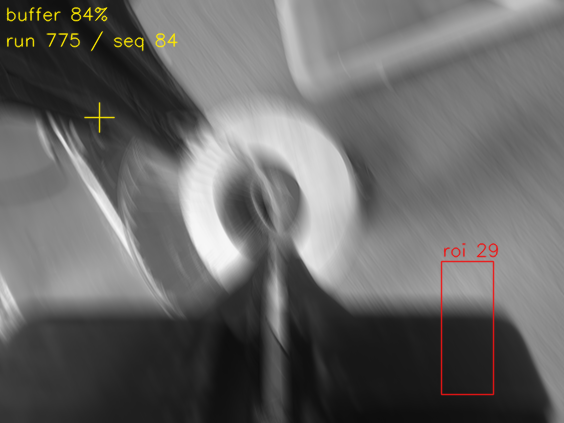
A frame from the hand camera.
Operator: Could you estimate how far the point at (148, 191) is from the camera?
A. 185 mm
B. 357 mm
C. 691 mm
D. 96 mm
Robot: A.
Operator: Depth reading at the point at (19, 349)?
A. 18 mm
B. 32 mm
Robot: B.
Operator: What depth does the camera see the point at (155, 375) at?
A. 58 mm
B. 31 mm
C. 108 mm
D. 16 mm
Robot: B.
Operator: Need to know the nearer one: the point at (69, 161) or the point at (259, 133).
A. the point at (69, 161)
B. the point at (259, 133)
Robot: B.
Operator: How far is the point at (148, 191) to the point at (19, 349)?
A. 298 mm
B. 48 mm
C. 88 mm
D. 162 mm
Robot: D.
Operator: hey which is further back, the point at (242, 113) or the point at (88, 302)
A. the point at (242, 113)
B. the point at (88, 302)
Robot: B.
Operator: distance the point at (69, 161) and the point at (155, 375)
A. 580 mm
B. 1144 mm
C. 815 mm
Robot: A.
